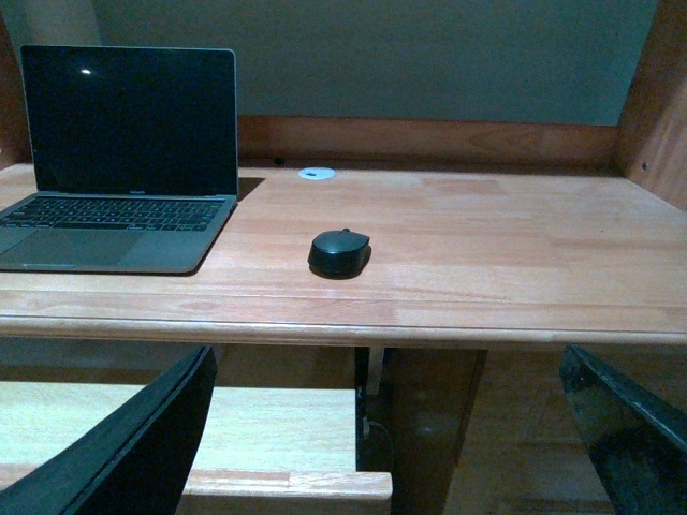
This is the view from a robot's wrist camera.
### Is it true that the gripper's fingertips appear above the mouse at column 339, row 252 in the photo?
no

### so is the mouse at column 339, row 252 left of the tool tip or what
yes

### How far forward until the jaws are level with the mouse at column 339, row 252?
11.9in

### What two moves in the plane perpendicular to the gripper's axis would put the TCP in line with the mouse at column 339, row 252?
left: 0.5in / down: 5.4in

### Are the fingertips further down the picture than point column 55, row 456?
no

